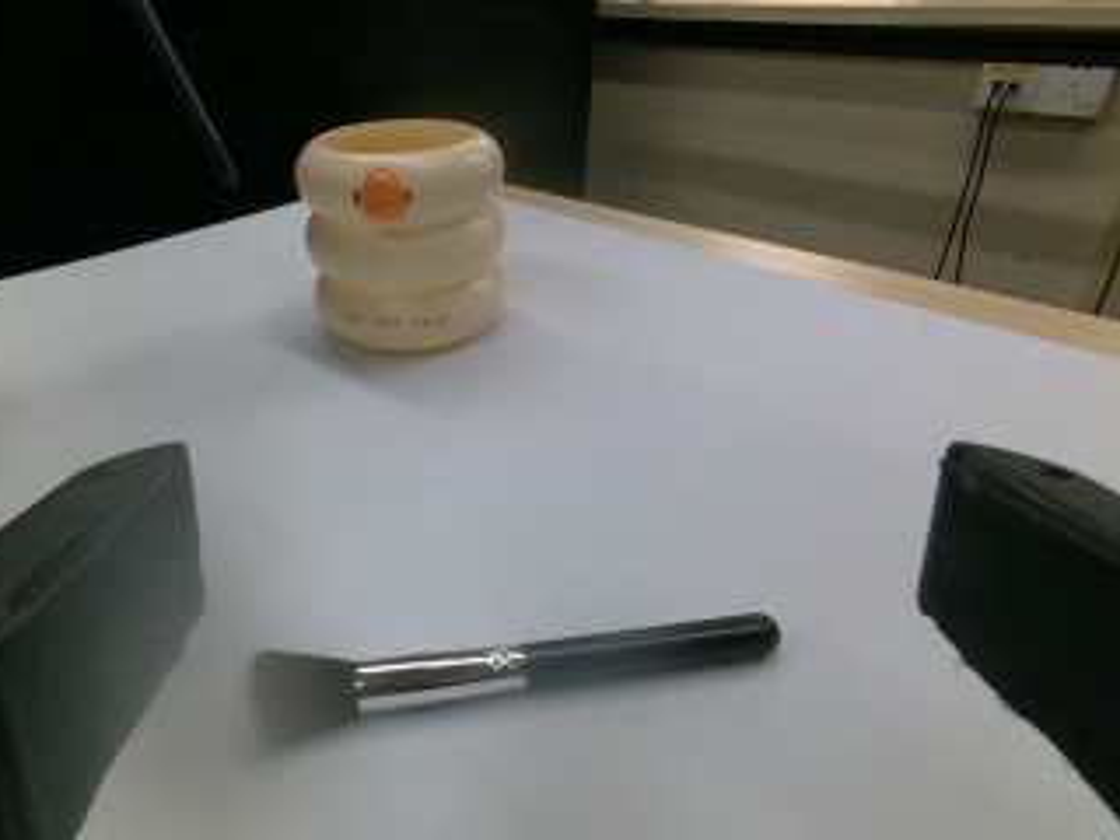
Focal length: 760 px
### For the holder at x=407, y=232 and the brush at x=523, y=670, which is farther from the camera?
The holder.

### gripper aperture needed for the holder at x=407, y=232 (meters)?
Roughly 0.096 m.

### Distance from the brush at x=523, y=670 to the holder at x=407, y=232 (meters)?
Roughly 0.216 m.

